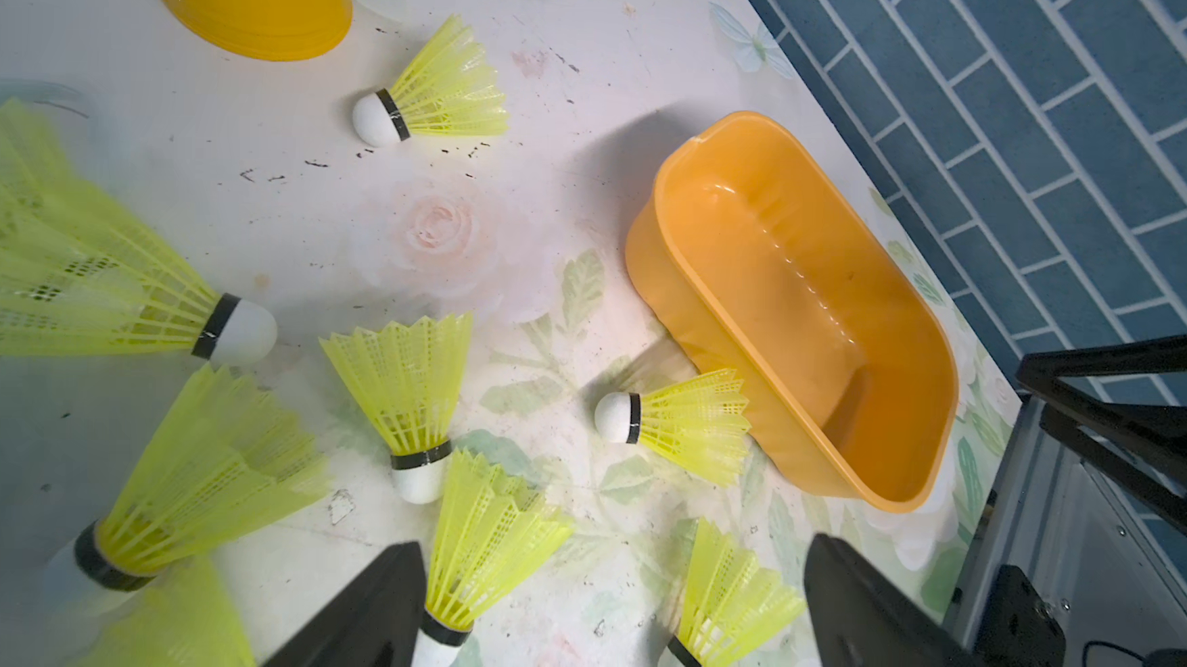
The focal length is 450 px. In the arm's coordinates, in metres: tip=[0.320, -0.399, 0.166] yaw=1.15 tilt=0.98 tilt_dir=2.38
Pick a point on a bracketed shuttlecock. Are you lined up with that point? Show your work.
Bracketed shuttlecock: at (500, 533)
Spot straight below the gripper: (498, 526)
Error right in the image: about 0.002 m
Error up in the image: about -0.002 m
Image right, in the arm's axes = (cos(yaw), sin(yaw)) = (cos(1.15), sin(1.15)) = (0.408, 0.913)
Image up, in the arm's axes = (-sin(yaw), cos(yaw)) = (-0.913, 0.408)
Move = error right * image right + error up * image up = 0.002 * (0.408, 0.913) + (-0.002) * (-0.913, 0.408) = (0.003, 0.001) m
Target = tip + move = (0.320, -0.399) + (0.003, 0.001) = (0.323, -0.398) m
Length of the move = sqrt(0.003^2 + 0.001^2) = 0.003 m
Lined up (within 0.02 m)? 0.003 < 0.02, so yes
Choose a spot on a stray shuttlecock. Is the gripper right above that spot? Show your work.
Stray shuttlecock: at (684, 420)
Spot straight below the gripper: (498, 526)
Error right in the image: about 0.105 m
Error up in the image: about 0.048 m
Image right, in the arm's axes = (cos(yaw), sin(yaw)) = (cos(1.15), sin(1.15)) = (0.408, 0.913)
Image up, in the arm's axes = (-sin(yaw), cos(yaw)) = (-0.913, 0.408)
Move = error right * image right + error up * image up = 0.105 * (0.408, 0.913) + 0.048 * (-0.913, 0.408) = (-0.001, 0.115) m
Target = tip + move = (0.320, -0.399) + (-0.001, 0.115) = (0.319, -0.284) m
Length of the move = sqrt((-0.001)^2 + 0.115^2) = 0.115 m
Lined up (within 0.02 m)? 0.115 >= 0.02, so no
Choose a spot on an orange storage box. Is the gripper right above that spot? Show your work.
Orange storage box: at (770, 282)
Spot straight below the gripper: (498, 526)
Error right in the image: about 0.213 m
Error up in the image: about 0.160 m
Image right, in the arm's axes = (cos(yaw), sin(yaw)) = (cos(1.15), sin(1.15)) = (0.408, 0.913)
Image up, in the arm's axes = (-sin(yaw), cos(yaw)) = (-0.913, 0.408)
Move = error right * image right + error up * image up = 0.213 * (0.408, 0.913) + 0.160 * (-0.913, 0.408) = (-0.059, 0.260) m
Target = tip + move = (0.320, -0.399) + (-0.059, 0.260) = (0.261, -0.139) m
Length of the move = sqrt((-0.059)^2 + 0.260^2) = 0.267 m
Lined up (within 0.02 m)? 0.267 >= 0.02, so no
